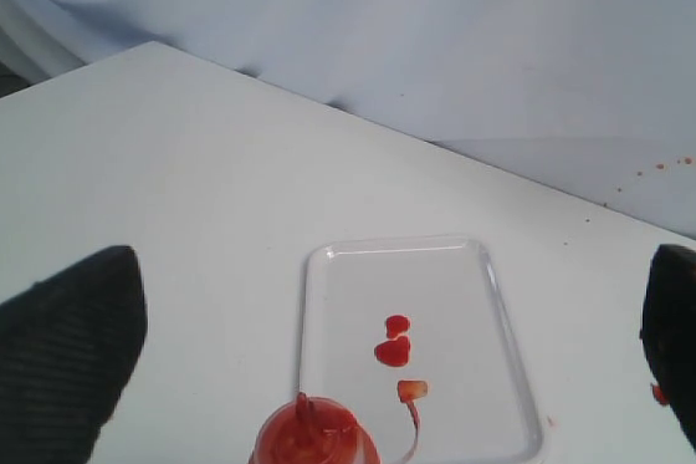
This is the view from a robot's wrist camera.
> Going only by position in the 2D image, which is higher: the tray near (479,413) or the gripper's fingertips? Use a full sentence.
The gripper's fingertips are higher in the 2D image.
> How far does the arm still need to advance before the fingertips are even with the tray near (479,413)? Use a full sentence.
Along the tool axis, the tray near (479,413) sits beyond the tool tip by 29.6 centimetres.
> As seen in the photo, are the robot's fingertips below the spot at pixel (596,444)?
No.
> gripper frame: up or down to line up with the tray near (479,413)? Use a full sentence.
In the gripper's frame, pointing straight at the tray near (479,413) requires the gripper to move down.
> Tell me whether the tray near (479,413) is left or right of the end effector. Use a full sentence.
To grasp the tray near (479,413), the jaws have to slide right.
